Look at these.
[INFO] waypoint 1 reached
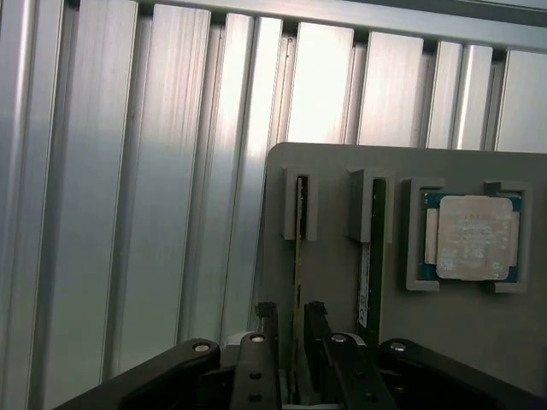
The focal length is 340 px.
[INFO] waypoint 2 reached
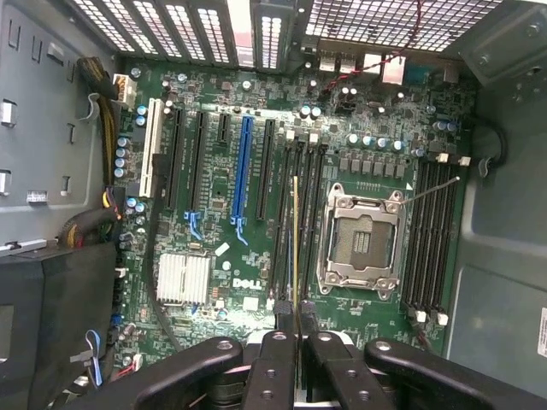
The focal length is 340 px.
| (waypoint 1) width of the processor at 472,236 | 0.049 m |
